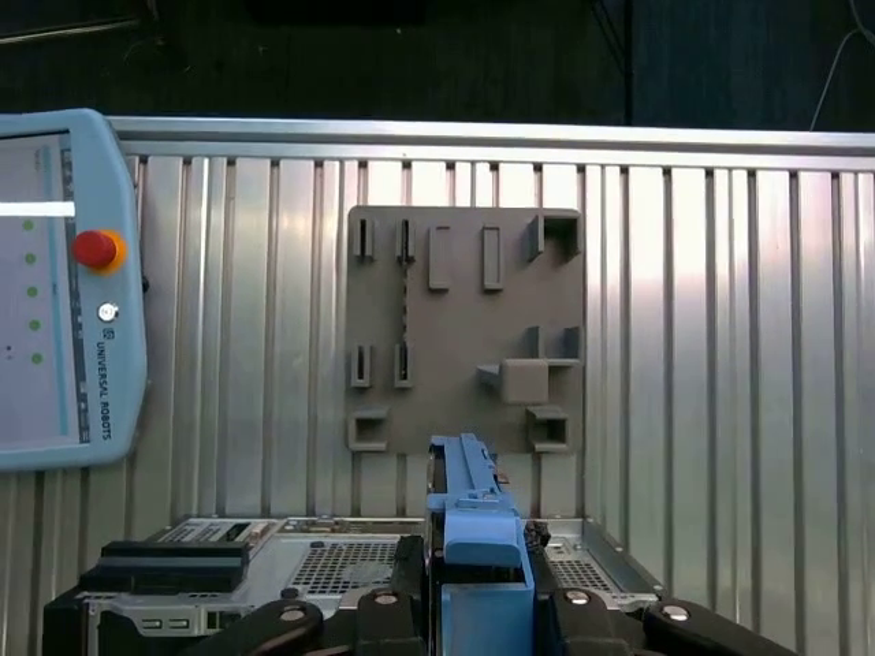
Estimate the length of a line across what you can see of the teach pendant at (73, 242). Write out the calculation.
Physical span ≈ 29.3 cm
Edges: (73, 110), (73, 466)
Apparent span = 466 - 110 = 356 px
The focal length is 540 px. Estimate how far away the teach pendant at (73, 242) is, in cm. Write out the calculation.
Depth = focal length · physical span / apparent span = 540 · 29.3 / 356 = 44.4 cm
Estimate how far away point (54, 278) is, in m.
0.442
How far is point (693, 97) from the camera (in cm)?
134.9
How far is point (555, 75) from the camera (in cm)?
133.8
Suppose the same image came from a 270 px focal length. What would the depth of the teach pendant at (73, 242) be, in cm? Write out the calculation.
Depth = focal length · physical span / apparent span = 270 · 29.3 / 356 = 22.2 cm
